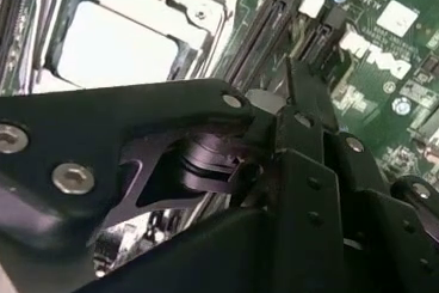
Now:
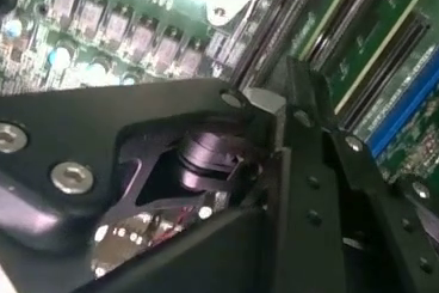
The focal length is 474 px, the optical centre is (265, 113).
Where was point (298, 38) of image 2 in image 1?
hidden
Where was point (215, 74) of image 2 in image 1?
hidden
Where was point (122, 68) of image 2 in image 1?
hidden
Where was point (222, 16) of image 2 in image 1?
hidden
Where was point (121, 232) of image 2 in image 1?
out of view
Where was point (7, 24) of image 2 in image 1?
out of view
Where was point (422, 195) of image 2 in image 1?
on the gripper
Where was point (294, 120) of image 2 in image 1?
on the gripper
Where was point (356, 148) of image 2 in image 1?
on the gripper
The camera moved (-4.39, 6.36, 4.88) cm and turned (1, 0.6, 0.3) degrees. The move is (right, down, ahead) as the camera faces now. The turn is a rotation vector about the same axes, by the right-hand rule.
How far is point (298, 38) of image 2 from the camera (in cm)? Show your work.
Same point in image 1: hidden, so can't triangulate
Depth by eye ≈ 18.7 cm
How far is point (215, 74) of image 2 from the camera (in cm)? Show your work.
Same point in image 1: hidden, so can't triangulate
Depth by eye ≈ 19.7 cm
